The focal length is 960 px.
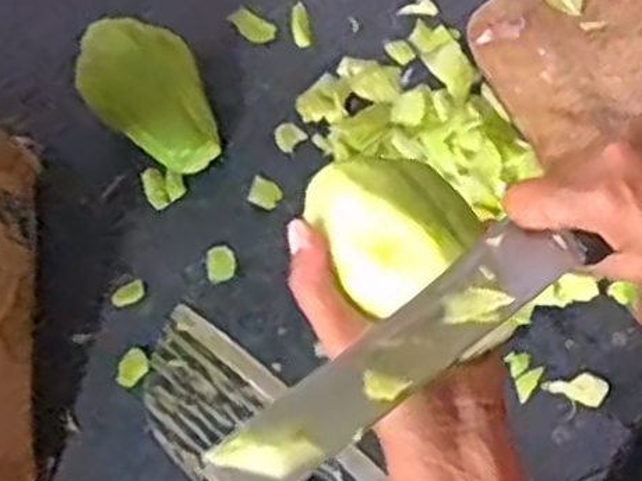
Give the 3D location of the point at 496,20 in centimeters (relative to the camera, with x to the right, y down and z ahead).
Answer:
(13.6, -17.2, 73.4)

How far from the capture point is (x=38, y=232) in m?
0.759

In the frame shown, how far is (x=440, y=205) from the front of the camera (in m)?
0.450

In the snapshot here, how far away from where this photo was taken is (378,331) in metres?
0.404

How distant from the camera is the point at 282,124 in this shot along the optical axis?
77.6 cm

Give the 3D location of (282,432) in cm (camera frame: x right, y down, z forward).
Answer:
(-1.2, 7.2, 37.6)

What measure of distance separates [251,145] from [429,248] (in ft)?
1.200

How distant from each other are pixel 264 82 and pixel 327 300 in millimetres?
375

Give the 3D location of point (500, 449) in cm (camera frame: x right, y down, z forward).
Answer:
(7.9, 9.2, 41.8)

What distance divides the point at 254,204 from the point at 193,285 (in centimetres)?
7.6

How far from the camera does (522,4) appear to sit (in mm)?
728

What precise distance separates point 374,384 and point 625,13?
45.2cm

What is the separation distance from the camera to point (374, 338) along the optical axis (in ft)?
1.323

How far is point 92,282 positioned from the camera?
766 mm

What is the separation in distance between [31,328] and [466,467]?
41.1cm

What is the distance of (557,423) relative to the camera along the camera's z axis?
0.674 meters

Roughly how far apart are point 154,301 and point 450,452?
1.304ft

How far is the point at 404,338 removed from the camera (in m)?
0.401
